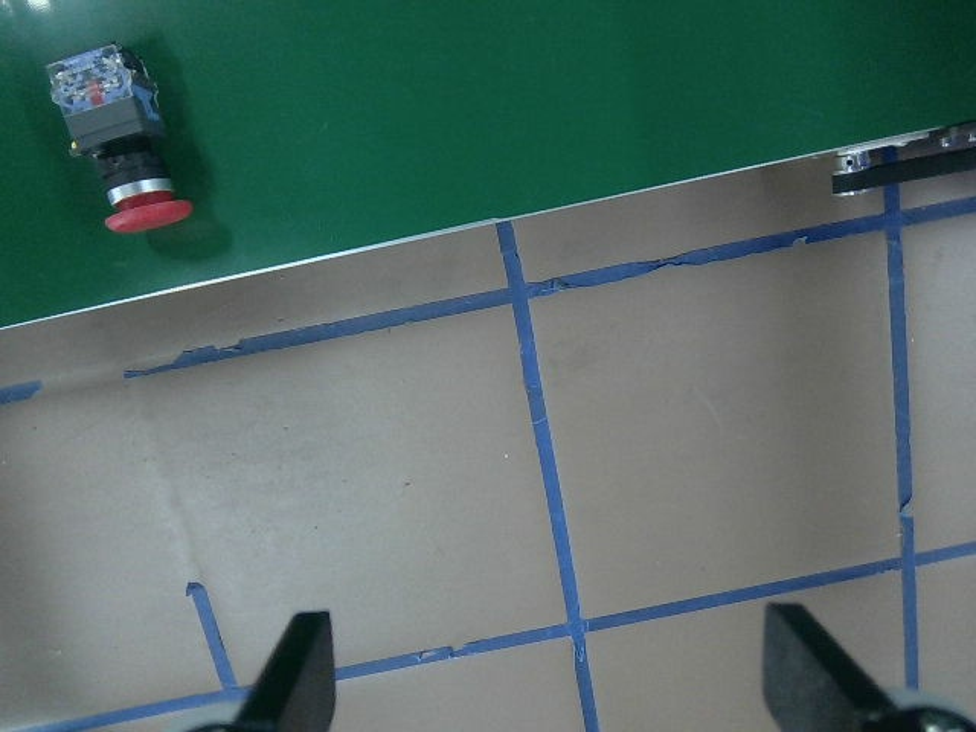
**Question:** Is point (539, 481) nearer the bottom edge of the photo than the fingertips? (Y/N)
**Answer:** N

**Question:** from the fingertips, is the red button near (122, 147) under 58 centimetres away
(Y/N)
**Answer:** Y

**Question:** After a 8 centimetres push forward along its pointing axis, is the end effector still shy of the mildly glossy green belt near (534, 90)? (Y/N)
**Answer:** Y

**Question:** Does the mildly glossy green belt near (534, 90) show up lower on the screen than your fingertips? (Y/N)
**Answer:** N

